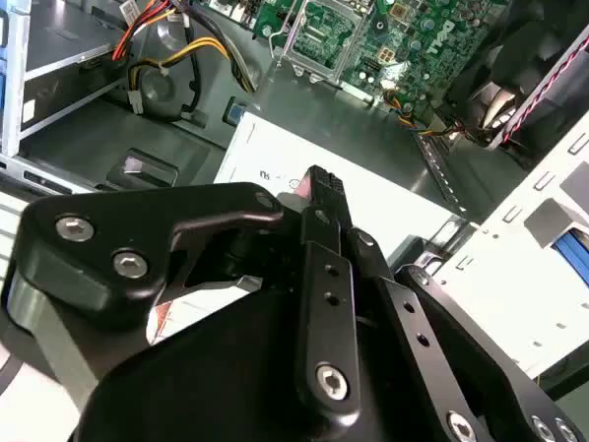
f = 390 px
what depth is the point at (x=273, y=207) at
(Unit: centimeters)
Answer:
11.4 cm.
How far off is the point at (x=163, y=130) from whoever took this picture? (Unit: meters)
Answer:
0.345 m.
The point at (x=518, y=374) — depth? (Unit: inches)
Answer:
3.6 in.
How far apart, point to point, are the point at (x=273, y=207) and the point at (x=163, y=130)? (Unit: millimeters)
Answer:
267 mm.
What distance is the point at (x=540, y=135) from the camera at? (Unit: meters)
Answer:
0.191 m.
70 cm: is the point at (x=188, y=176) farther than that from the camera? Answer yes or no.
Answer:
No.
